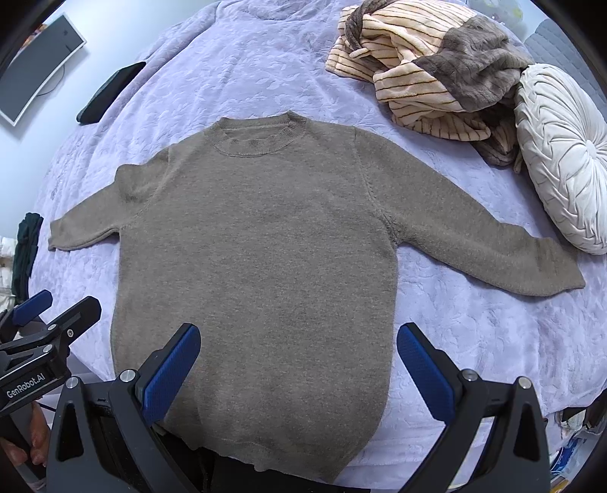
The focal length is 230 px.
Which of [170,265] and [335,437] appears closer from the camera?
[335,437]

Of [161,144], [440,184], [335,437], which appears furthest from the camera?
[161,144]

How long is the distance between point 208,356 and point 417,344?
0.605 ft

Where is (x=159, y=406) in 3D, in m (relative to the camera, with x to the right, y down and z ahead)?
(-0.051, 0.054, 0.061)

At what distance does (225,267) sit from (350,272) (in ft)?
0.399

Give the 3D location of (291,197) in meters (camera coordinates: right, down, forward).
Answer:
(-0.008, -0.064, 0.243)

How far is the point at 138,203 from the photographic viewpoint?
0.245 m

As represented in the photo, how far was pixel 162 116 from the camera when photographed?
0.318 m

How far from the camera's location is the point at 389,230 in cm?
21.7

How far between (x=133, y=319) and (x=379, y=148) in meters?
0.341

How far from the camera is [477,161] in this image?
0.735 ft

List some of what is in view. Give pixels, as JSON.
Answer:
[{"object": "round white cushion", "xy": [565, 156]}]

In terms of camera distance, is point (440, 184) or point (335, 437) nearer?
point (335, 437)

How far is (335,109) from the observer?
263 millimetres

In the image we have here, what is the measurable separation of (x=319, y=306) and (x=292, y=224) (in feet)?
0.279

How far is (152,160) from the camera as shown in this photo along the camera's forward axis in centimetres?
27.2

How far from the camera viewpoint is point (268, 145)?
10.29 inches

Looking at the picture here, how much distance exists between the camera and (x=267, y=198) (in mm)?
244
